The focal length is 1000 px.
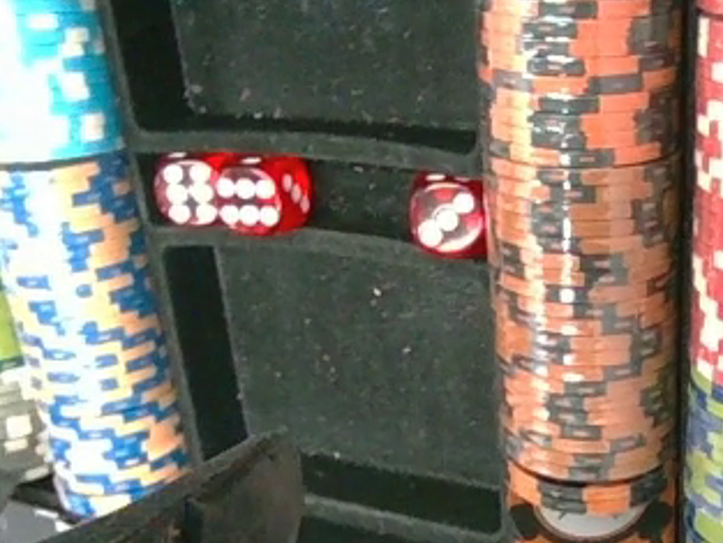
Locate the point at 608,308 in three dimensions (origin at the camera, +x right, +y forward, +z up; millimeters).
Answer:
(48, 190, -7)

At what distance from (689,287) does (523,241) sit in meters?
0.04

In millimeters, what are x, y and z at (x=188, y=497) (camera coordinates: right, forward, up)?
(-19, 119, -26)

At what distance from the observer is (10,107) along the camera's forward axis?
26.1 cm

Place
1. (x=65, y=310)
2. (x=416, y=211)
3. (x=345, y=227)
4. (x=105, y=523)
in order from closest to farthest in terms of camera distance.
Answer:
(x=105, y=523) < (x=416, y=211) < (x=345, y=227) < (x=65, y=310)

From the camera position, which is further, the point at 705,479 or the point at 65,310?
the point at 65,310

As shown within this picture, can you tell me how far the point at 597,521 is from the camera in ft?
0.68

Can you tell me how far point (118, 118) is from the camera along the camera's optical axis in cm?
27.0

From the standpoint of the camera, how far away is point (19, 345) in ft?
1.01

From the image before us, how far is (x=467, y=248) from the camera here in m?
0.23

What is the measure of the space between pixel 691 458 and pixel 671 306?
31 millimetres

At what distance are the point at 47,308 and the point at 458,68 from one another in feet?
0.41

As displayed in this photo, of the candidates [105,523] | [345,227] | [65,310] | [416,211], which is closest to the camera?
[105,523]

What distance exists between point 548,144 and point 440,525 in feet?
0.39

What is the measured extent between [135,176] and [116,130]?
1.2 centimetres

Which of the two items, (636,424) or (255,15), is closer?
(636,424)

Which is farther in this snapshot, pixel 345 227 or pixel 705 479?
pixel 345 227

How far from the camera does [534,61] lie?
7.01 inches

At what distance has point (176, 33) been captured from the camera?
27.5cm

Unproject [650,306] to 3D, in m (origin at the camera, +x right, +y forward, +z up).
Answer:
(0.057, 0.191, -0.007)

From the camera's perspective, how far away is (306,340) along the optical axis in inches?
11.25

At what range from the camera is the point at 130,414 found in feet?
0.95
